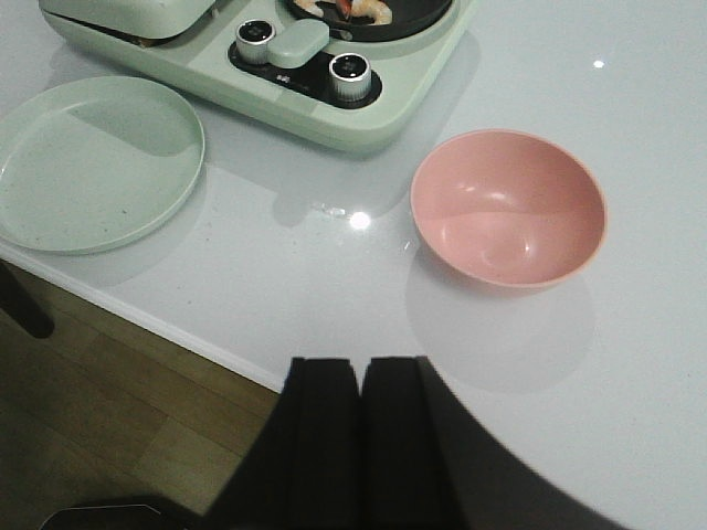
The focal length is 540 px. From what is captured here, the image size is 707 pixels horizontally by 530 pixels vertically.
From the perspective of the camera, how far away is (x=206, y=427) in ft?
3.682

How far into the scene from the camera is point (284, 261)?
42.1 centimetres

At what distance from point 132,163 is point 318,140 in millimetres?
161

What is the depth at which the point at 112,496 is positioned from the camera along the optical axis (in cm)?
105.8

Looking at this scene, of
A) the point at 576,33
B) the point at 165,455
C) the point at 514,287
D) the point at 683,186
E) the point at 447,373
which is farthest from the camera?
the point at 165,455

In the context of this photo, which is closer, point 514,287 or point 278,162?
point 514,287

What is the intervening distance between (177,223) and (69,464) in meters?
0.890

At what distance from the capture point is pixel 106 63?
533mm

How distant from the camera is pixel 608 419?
0.360 metres

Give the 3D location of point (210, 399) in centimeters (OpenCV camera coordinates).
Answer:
(-29.5, 31.0, 115.2)

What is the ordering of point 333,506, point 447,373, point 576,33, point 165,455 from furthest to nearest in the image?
point 165,455, point 576,33, point 447,373, point 333,506

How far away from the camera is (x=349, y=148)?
17.20 inches

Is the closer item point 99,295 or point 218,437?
point 99,295

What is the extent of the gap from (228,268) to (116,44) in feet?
0.726

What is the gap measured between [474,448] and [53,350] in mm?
1324

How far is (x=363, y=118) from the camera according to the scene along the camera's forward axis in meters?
0.417

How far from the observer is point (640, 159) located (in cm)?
47.3

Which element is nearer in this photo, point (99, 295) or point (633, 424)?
point (633, 424)

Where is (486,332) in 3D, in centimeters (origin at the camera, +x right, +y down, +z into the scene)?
(9.8, 5.8, 39.2)

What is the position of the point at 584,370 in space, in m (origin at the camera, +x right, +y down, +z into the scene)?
(0.162, 0.081, 0.377)

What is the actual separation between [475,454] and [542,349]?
33.0 centimetres

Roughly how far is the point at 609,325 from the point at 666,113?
233 millimetres

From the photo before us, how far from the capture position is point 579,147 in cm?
48.1
